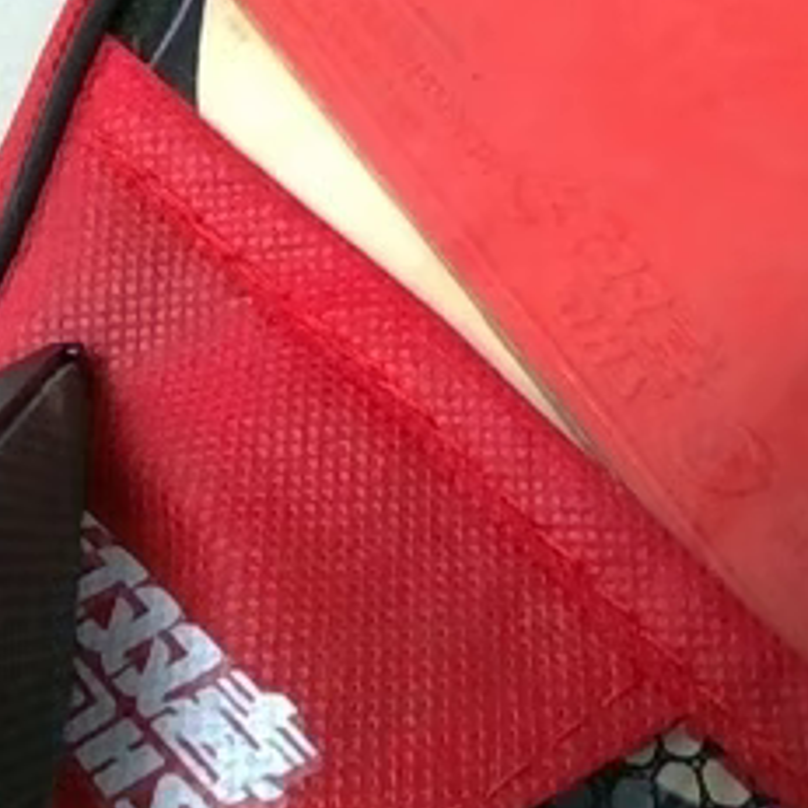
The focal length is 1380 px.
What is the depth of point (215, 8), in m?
0.14
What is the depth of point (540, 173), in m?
0.13
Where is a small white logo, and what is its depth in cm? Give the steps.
Position in the image: (173, 687)
Edge pixels: (86, 775), (211, 638)
Size in the image = √((211 - 86)² + (775 - 638)²) = 185 px
Physical size ≈ 1.4 cm
Distance = focal length · physical size / size in the image = 1380 · 1.4 / 185 = 10.4 cm
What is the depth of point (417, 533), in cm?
11.4
